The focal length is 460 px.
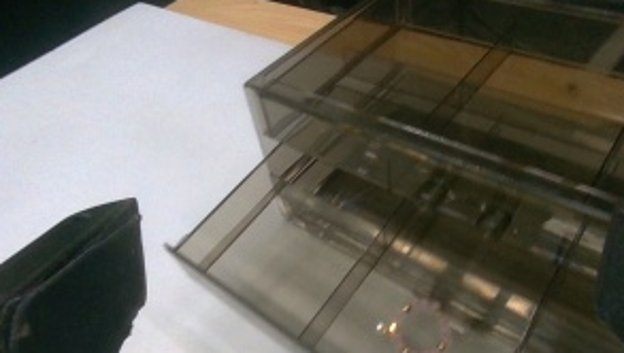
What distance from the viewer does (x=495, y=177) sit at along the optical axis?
16.1 centimetres

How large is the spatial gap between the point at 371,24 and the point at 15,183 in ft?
0.986

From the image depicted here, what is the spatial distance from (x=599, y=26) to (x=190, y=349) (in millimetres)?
267

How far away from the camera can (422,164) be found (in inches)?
7.17

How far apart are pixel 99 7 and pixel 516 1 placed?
73.0 centimetres

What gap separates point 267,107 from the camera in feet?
0.741

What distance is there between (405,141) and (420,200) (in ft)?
0.079

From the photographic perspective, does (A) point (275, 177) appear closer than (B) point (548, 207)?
No

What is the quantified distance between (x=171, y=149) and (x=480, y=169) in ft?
0.881

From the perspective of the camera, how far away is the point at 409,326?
0.764ft

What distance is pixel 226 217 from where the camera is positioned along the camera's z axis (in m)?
0.235

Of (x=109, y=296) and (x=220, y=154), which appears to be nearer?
(x=109, y=296)

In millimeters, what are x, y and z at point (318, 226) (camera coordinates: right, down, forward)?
(4, 30, 274)

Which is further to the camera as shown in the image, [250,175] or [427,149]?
[250,175]

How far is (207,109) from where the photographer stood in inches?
15.83

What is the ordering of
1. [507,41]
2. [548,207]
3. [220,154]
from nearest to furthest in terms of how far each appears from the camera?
1. [548,207]
2. [507,41]
3. [220,154]

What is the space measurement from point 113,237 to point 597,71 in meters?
0.253

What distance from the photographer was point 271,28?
0.531 metres

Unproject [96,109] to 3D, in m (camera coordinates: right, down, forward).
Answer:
(-0.197, -0.061, 0.430)

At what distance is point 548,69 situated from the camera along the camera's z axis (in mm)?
254

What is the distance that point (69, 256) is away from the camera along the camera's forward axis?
2.69 inches

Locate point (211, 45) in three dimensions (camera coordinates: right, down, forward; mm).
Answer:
(-103, -134, 482)

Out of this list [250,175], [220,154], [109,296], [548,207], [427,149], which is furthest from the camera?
[220,154]
